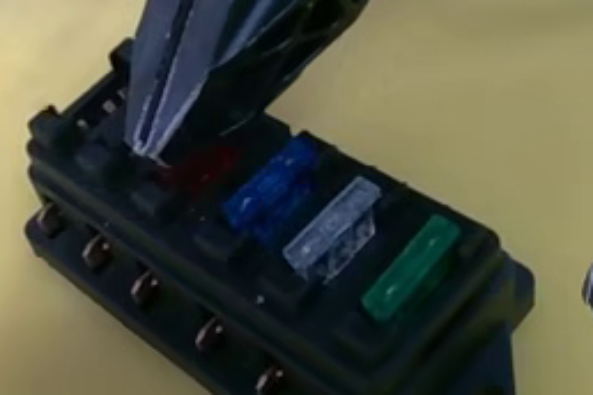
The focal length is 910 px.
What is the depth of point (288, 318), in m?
0.144
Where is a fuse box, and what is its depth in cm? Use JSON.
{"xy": [336, 301], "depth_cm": 14.3}
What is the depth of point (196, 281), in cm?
15.5
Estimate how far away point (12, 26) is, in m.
0.256
